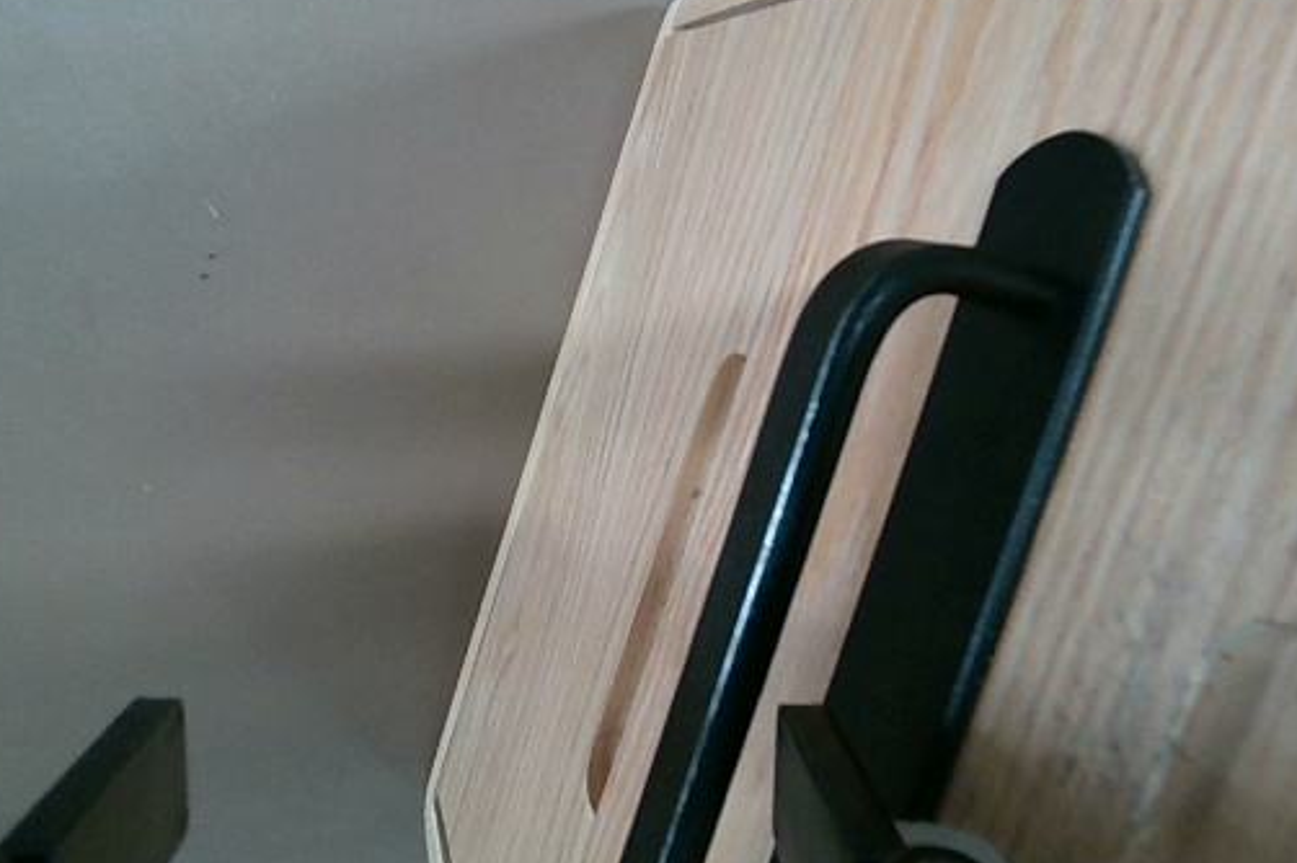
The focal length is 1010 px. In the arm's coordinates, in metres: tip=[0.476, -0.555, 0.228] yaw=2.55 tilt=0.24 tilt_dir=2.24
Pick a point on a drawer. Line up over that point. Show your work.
Drawer: pixel (1158, 357)
Spot straight below the gripper: (375, 351)
Offset right in the image ≈ 0.081 m
Offset up in the image ≈ 0.058 m
Image right, in the arm's axes = (cos(yaw), sin(yaw)) = (cos(2.55), sin(2.55)) = (-0.830, 0.558)
Image up, in the arm's axes = (-sin(yaw), cos(yaw)) = (-0.558, -0.830)
Move = offset right × image right + offset up × image up = 0.081 × (-0.830, 0.558) + 0.058 × (-0.558, -0.830) = (-0.100, -0.003) m
Target = tip + move = (0.476, -0.555) + (-0.100, -0.003) = (0.376, -0.558) m
Length of the move = √((-0.100)² + (-0.003)²) = 0.100 m
Lined up before the move (within 0.02 m)? 0.100 ≥ 0.02, so no
